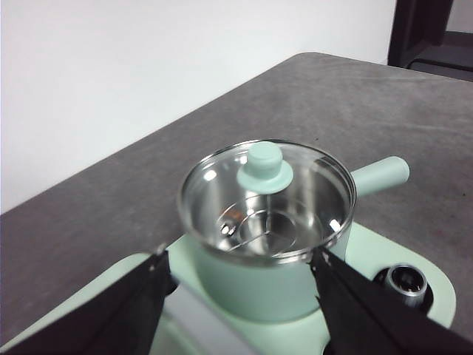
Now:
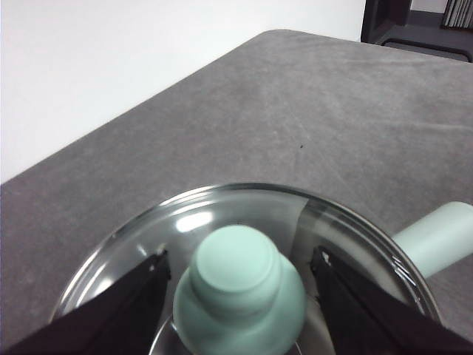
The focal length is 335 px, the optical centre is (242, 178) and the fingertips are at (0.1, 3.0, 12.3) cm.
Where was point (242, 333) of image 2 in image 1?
[265, 181]
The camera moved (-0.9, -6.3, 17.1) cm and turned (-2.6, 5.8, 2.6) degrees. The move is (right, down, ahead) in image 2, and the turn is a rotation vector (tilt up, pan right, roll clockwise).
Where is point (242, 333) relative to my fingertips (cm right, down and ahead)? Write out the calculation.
Same point in image 1: (265, 181)
Lens distortion: small
With the camera's turn undone = (265, 181) rotated by (2.6, -5.8, -2.6) degrees = (231, 166)
Shift in y = 166 - 333 = -167 px
Pixels from centre = 166 - 178 = -12 px
Depth = (focal length * move down - pixels from centre * move ahead) / shift = (335 * (-6.3) - (-12) * 17.1) / (-167) = (-2110.5 - (-205.2)) / (-167) = -1905.3 / (-167) = 11.4 cm
Right of the camera = (x - centre x) * depth / focal length = (242 - 242) * 11.4 / 335 = 0.0 cm
Down from the camera = (y - centre y) * depth / focal length = (333 - 178) * 11.4 / 335 = 5.3 cm
Offset = (right, down, depth) - fingertips = (0.0, 5.3, 11.4) - (0.1, 3.0, 12.3) = (-0.1, 2.3, -0.9) cm
Would the fingertips close on that exact spot? no
